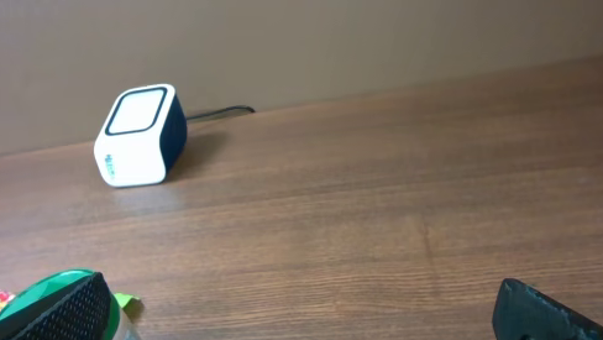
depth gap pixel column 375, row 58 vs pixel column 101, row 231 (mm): 138
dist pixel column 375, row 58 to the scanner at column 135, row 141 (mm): 345
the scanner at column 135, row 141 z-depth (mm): 479
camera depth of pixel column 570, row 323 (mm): 71
